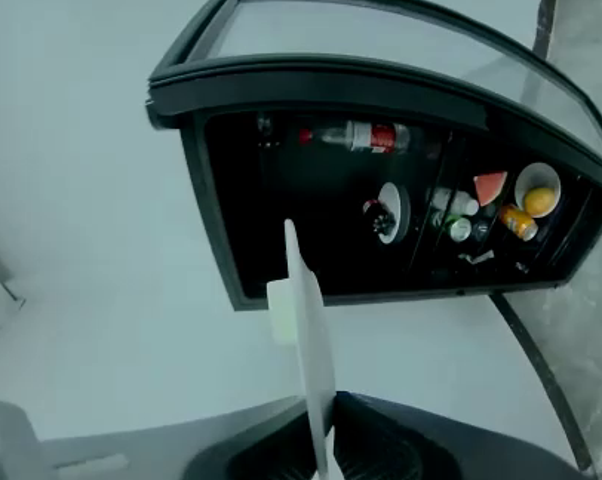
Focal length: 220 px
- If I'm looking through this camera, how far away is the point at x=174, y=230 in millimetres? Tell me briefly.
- Depth: 767 millimeters.
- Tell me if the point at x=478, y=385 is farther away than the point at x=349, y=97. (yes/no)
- Yes
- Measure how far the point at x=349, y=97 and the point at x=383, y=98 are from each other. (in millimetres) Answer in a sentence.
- It comes to 36 millimeters.
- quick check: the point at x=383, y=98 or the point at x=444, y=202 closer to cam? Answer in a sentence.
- It looks like the point at x=383, y=98 is nearer.
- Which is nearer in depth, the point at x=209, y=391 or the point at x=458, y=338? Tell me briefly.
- The point at x=209, y=391, I think.
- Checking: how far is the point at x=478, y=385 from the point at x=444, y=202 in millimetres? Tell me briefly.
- About 569 millimeters, straight-line.
